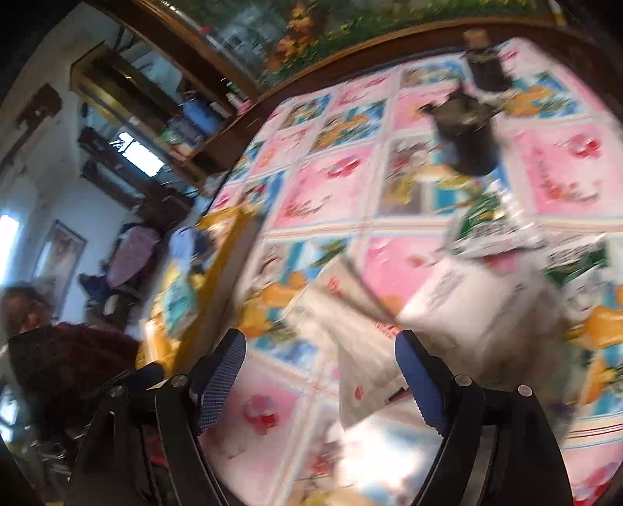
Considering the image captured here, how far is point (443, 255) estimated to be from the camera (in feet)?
0.54

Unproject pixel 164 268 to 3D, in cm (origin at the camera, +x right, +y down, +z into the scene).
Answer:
(-224.0, 0.5, 299.7)

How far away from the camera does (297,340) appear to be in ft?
0.68

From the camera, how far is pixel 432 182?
0.651ft

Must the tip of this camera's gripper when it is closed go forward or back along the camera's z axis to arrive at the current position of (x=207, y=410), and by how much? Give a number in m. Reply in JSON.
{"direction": "back", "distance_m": 0.061}

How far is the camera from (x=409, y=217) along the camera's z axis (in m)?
0.20

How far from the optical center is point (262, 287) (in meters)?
0.27

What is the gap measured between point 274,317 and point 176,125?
74.57 inches

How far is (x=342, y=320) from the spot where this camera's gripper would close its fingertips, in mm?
49

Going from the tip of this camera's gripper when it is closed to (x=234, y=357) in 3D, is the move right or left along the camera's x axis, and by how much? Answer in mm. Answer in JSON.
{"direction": "left", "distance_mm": 40}

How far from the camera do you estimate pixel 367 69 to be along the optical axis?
0.44 meters

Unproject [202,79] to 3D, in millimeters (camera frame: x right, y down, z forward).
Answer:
(-780, -1275, 1101)

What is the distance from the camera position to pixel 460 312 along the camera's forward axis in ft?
0.43

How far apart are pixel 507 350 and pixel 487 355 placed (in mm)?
13

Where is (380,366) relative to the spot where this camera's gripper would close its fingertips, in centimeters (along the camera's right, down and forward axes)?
(4.1, 2.9, 1.7)

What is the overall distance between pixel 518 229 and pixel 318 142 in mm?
333

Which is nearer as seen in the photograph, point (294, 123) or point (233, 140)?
point (294, 123)

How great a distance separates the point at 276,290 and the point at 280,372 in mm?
88

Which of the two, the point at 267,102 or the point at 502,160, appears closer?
the point at 502,160

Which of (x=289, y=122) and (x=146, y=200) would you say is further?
(x=146, y=200)

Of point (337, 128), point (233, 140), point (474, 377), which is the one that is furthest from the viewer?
point (233, 140)

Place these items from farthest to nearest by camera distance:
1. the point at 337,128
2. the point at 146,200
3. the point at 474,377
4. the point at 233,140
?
the point at 146,200
the point at 233,140
the point at 337,128
the point at 474,377

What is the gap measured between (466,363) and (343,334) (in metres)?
0.09

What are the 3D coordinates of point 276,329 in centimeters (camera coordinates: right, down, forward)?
(-4.0, 6.0, 22.7)

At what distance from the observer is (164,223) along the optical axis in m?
3.58

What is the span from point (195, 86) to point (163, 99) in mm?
766

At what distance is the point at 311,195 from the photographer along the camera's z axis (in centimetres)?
29.7
